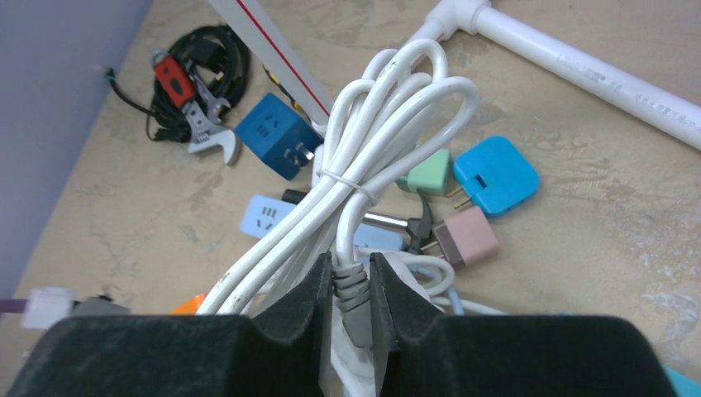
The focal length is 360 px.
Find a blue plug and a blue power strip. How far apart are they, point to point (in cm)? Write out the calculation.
Blue plug: at (274, 131), depth ≈ 35.8 cm
Blue power strip: at (266, 211), depth ≈ 38.3 cm
Gap across the image ≈ 8.1 cm
Depth gap = 38.3 - 35.8 = 2.5 cm
Straight-line distance = √(gap across the image² + depth gap²) = √(8.1² + 2.5²) = 8.5 cm
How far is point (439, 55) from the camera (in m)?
0.17
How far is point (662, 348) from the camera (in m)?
0.25
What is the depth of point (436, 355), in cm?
3.6
